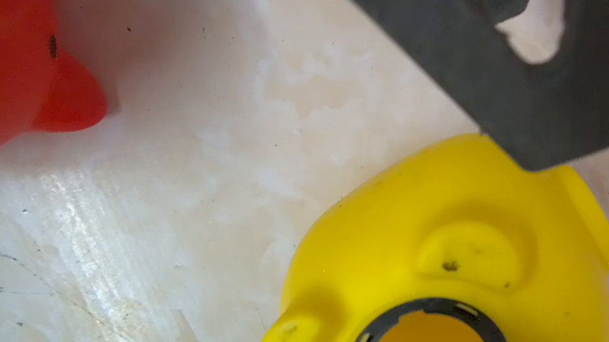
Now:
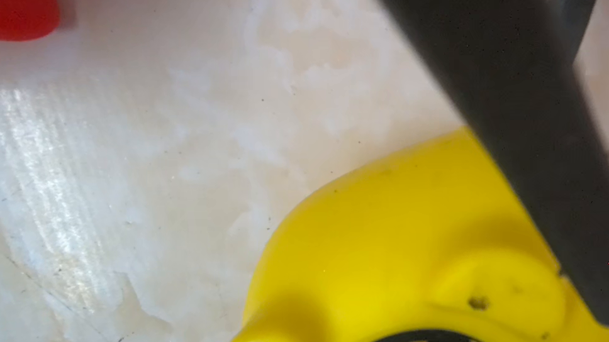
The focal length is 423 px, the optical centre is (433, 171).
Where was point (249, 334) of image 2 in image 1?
[283, 319]
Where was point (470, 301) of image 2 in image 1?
[444, 265]
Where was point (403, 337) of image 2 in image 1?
[403, 308]
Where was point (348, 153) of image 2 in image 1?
[354, 179]
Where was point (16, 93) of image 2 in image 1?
[79, 173]
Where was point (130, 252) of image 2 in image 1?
[182, 291]
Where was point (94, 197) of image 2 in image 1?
[148, 248]
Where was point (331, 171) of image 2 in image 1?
[341, 196]
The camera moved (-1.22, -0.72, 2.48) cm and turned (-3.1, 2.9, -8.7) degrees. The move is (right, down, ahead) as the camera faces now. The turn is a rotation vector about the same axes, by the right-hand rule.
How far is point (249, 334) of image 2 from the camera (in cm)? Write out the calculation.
Match in image 1: (283, 319)
Lens distortion: small, but non-square pixels can throw off triangulation
Estimated depth ≈ 8.5 cm
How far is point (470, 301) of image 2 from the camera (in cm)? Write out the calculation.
Match in image 1: (444, 265)
Lens distortion: small, but non-square pixels can throw off triangulation
Estimated depth ≈ 8.6 cm
